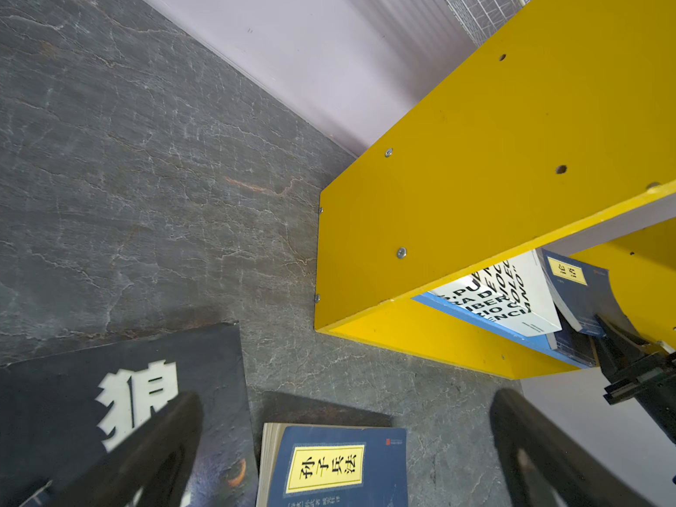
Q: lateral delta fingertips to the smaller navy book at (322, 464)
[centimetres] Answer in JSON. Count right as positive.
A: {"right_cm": -1.4}
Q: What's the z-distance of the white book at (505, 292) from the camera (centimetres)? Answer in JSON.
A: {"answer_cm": 27.8}
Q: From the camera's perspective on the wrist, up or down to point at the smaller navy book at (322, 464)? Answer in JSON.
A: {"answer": "down"}
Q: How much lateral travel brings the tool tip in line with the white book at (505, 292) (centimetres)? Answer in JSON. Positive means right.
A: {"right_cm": 15.9}
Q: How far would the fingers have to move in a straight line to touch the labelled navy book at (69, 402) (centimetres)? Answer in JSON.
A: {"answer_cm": 19.7}
